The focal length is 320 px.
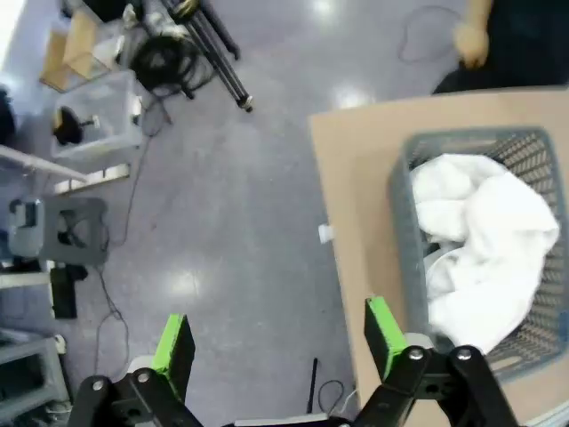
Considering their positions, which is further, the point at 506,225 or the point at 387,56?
the point at 387,56

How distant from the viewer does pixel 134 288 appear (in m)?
1.392

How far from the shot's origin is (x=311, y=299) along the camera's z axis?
1298 mm

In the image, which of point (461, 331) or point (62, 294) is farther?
point (62, 294)

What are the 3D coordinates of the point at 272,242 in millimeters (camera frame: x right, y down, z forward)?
(-55, 109, 1337)

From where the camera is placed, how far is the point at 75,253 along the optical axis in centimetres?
119.8

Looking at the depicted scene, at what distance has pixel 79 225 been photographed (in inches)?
57.65

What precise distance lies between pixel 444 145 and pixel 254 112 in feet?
3.821

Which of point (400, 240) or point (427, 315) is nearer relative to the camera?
point (427, 315)

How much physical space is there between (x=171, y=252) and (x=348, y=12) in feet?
4.790

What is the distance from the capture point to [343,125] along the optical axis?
45.4 centimetres

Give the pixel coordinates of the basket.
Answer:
(404, 223)

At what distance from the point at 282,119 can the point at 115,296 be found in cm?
116.5

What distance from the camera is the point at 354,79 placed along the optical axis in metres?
1.358

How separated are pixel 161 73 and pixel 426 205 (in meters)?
1.532

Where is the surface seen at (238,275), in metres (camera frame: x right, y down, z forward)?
(-0.199, 0.251, 1.342)

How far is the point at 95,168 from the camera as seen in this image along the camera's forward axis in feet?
4.835

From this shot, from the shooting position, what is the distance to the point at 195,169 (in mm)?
1406
